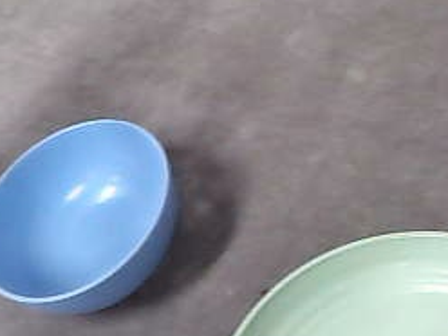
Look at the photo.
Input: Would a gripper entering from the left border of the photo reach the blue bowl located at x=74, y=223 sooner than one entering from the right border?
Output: yes
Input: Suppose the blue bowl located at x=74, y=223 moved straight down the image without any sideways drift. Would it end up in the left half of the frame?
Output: yes
